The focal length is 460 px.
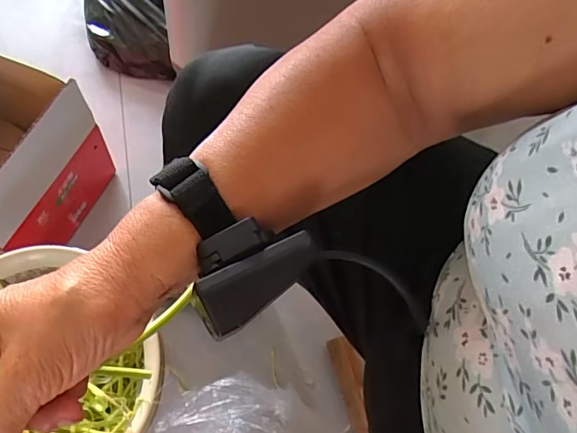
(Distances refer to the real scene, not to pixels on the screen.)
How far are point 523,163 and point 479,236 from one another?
0.125 ft

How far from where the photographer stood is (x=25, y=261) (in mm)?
482

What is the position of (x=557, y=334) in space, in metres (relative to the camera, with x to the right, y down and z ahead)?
(0.099, 0.045, 0.194)

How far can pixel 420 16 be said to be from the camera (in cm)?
26.7

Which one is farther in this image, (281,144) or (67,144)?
(67,144)

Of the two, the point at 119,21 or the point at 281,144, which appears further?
the point at 119,21

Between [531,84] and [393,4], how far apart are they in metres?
0.087

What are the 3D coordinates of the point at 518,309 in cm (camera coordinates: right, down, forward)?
(9.3, 3.9, 21.0)

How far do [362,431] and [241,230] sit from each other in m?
0.528

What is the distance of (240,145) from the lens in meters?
0.255

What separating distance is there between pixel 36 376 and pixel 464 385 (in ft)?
0.722

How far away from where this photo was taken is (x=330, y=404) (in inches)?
27.46

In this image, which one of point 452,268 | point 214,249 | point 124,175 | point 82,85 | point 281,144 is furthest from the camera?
point 82,85

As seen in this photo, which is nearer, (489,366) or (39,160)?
(489,366)

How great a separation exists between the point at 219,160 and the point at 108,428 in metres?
0.331

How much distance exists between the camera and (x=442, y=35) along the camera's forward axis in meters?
0.260

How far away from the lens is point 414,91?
286 mm

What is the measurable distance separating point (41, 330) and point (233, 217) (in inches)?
4.35

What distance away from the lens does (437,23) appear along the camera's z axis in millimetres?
260

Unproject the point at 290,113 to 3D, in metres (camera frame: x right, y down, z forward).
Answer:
(-0.001, -0.058, 0.267)

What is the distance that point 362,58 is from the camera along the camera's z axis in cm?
27.8

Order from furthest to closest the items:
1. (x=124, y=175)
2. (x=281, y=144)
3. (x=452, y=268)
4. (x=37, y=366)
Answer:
(x=124, y=175), (x=452, y=268), (x=281, y=144), (x=37, y=366)

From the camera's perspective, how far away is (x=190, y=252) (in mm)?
237
